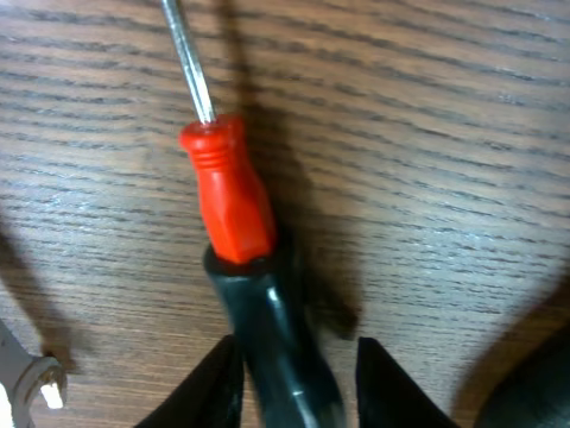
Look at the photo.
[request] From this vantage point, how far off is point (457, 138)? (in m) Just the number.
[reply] 0.069
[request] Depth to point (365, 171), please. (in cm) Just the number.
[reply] 7.3
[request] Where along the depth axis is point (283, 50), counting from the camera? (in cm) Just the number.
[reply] 6.2
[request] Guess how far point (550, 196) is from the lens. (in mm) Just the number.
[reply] 75
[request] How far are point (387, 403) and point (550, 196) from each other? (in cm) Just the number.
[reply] 5.2
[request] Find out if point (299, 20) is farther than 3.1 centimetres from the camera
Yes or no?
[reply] yes
